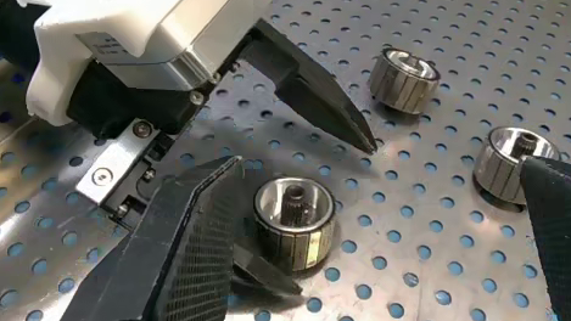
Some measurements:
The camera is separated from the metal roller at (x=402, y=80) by 24.7 centimetres.
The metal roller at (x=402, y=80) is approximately 3.4 centimetres in width.
